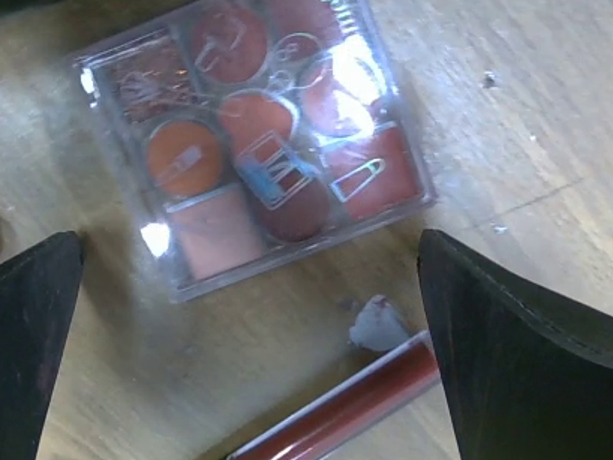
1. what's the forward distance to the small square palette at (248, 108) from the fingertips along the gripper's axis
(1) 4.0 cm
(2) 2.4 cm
2
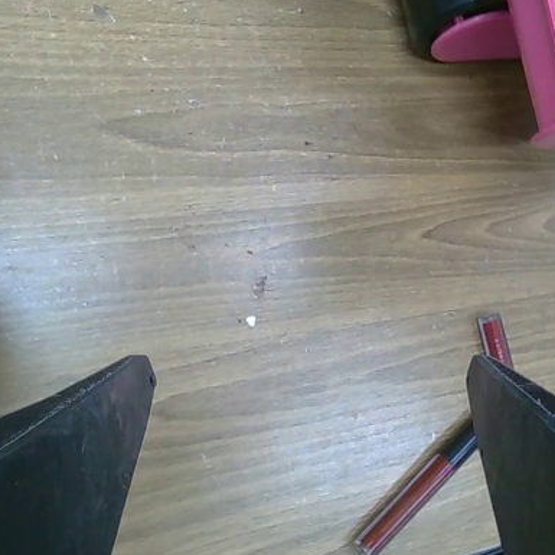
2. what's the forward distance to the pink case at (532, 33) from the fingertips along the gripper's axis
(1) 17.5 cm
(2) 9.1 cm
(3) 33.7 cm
1
